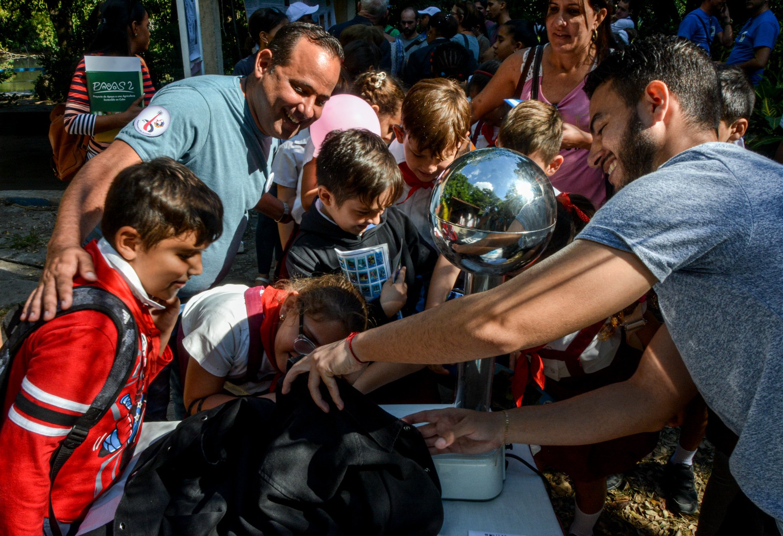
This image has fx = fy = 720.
Query: The printed booklet cover located at [112, 86] — depth?
Result: roughly 240 cm
Query: The eyeglasses located at [302, 339] — depth?
Result: roughly 154 cm
Query: The pink balloon located at [343, 118] — depth?
Result: roughly 215 cm
Query: The black sneaker located at [680, 488] — depth?
Result: roughly 206 cm
Query: The metal sphere located at [492, 212] — depth?
Result: roughly 117 cm
Query: Measure the straight-line distance from the metal sphere located at [492, 212] to the black sneaker located at [680, 488].
Result: roughly 133 cm
Query: Planning a pinch grasp on the black sneaker located at [680, 488]: how wide is it?
Result: roughly 9 cm
Query: How about the printed booklet cover located at [112, 86], does it exceed 11 cm across? Write 1 for yes and 0 for no.
Result: 1
